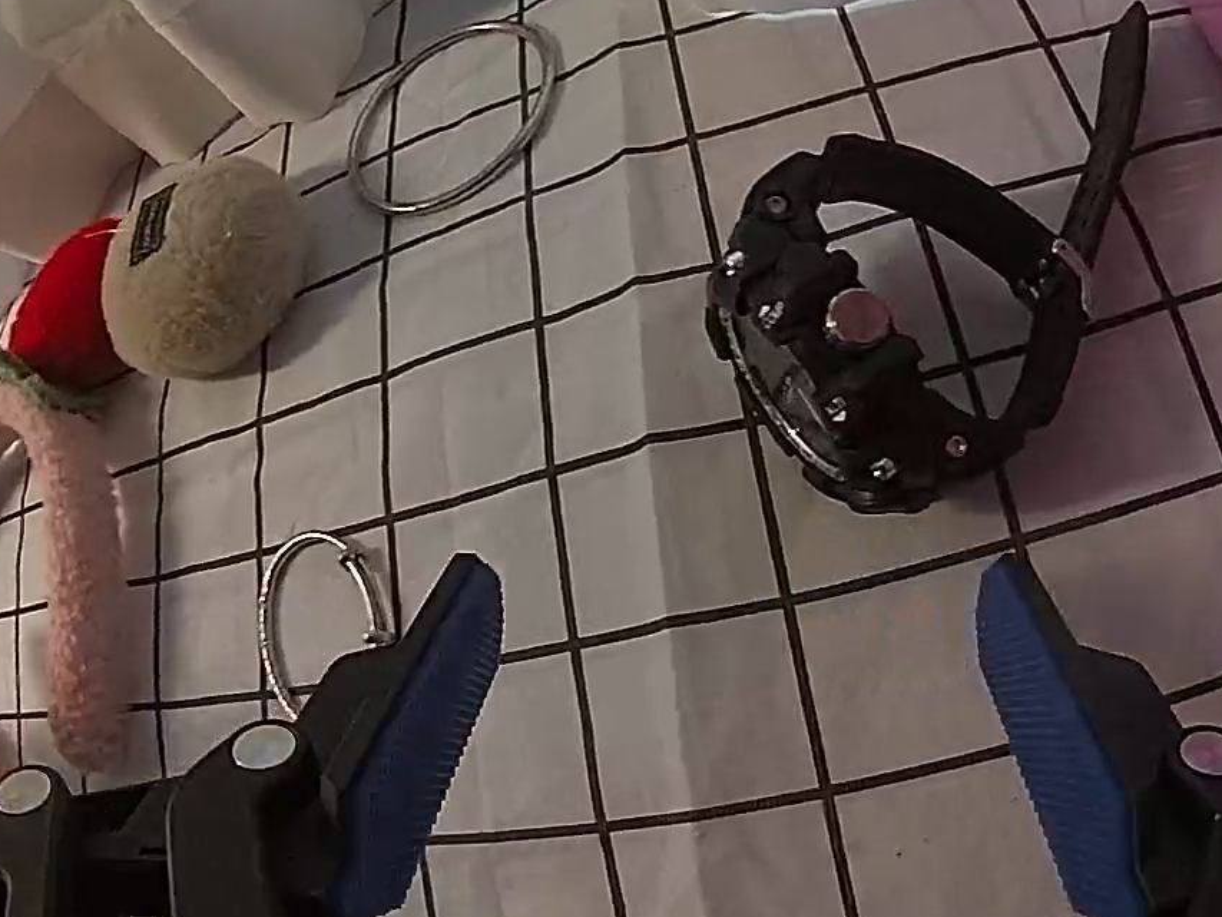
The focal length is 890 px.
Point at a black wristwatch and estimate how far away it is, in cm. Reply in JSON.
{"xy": [810, 338], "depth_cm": 13.9}
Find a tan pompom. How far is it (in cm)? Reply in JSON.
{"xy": [205, 261], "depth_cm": 21.0}
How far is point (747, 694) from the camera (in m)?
0.167
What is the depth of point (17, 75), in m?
0.237
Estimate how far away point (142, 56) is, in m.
0.249
